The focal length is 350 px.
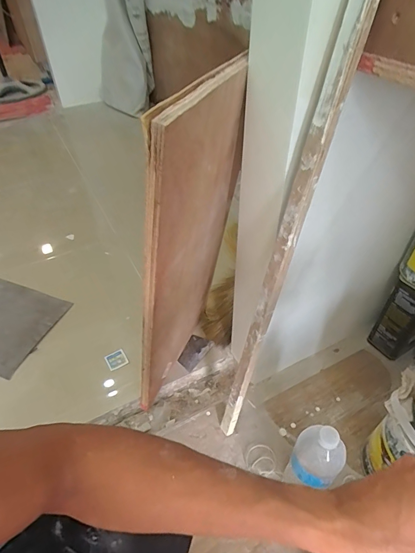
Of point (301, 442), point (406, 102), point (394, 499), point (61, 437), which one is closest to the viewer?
point (394, 499)

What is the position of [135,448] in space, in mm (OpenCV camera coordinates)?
(-64, 153, 311)

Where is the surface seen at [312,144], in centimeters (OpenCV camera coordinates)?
(12.7, -15.9, 42.3)

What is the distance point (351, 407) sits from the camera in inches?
32.44

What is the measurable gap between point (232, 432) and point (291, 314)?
0.975ft

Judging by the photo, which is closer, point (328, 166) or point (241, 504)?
point (241, 504)

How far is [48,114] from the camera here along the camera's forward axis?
6.626 ft

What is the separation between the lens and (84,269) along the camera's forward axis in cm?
132.4

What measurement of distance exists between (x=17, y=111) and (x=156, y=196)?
90.09 inches

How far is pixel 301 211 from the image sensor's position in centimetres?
46.6

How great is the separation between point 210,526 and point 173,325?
1.451 ft

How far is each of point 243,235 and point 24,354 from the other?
67.4 centimetres

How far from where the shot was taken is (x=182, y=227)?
490 millimetres

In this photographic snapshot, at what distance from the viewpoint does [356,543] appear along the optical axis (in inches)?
10.54

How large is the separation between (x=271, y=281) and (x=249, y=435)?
0.427 metres

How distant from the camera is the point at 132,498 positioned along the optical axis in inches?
11.67

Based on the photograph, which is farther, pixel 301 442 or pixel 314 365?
pixel 314 365

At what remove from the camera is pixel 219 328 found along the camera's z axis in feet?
3.178

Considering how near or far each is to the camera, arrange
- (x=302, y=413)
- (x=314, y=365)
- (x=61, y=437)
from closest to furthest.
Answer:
1. (x=61, y=437)
2. (x=302, y=413)
3. (x=314, y=365)

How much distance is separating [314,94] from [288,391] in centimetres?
66.2

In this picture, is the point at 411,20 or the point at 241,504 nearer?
the point at 241,504

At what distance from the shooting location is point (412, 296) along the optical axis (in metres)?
0.787

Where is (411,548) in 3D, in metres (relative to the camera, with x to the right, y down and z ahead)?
(0.153, 0.204, 0.262)
